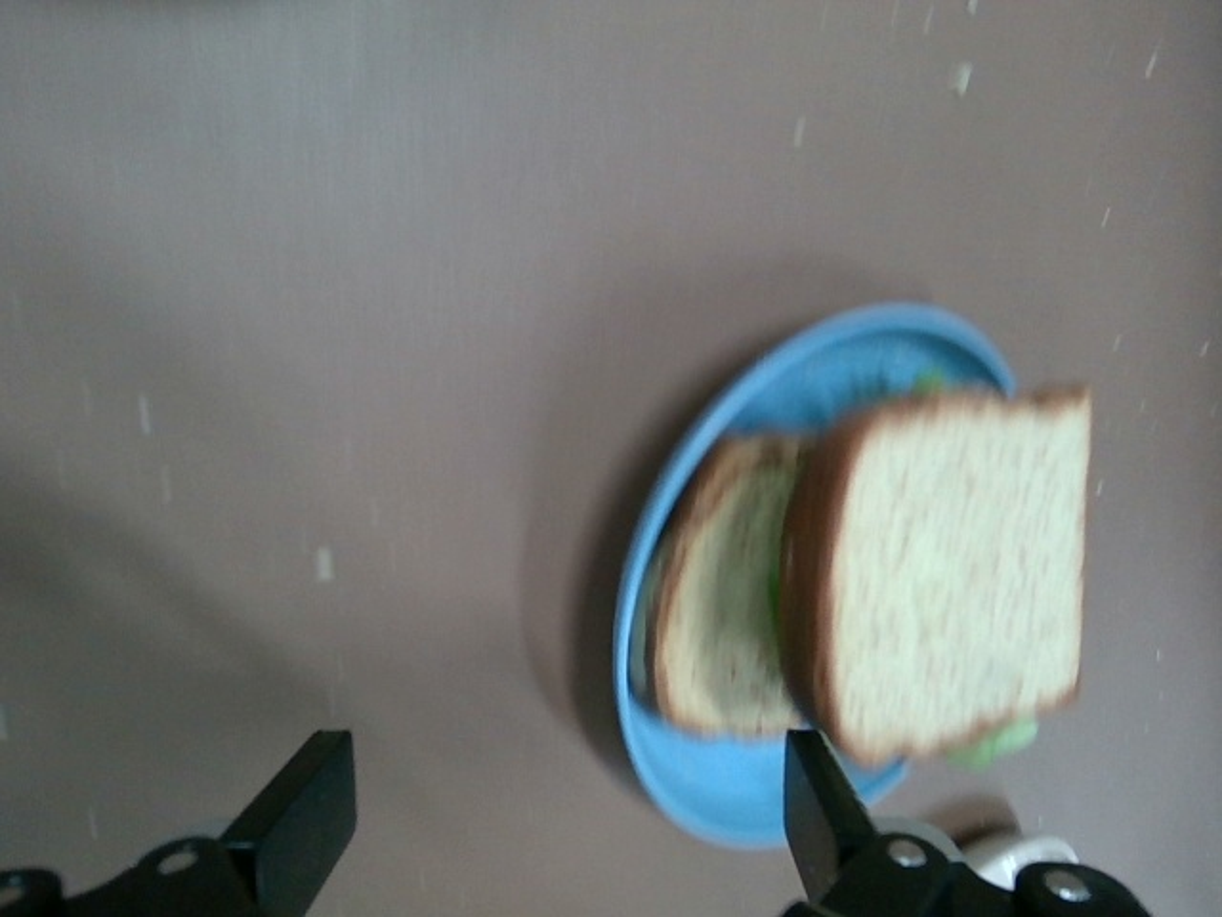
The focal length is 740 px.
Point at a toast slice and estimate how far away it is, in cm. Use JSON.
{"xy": [936, 545], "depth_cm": 22.5}
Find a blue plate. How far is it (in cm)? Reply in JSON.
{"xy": [718, 788], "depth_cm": 26.5}
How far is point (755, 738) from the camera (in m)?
0.255
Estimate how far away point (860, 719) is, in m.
0.224
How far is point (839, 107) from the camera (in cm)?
23.2
